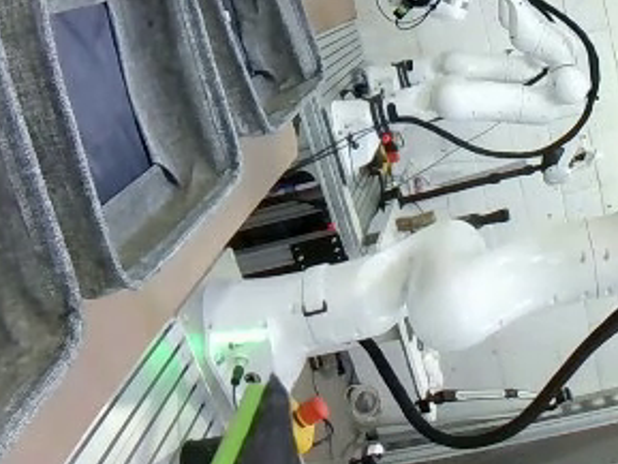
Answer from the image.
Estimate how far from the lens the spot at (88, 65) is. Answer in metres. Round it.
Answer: Its depth is about 0.62 metres.
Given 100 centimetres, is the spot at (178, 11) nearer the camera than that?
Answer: yes
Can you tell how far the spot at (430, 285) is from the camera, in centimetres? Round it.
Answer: The spot at (430, 285) sits about 94 centimetres away.
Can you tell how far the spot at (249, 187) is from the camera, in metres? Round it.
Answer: I'd say 0.96 metres.
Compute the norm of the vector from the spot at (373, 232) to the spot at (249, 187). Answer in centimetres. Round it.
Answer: About 142 centimetres apart.
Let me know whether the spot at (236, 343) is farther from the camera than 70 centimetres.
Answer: yes
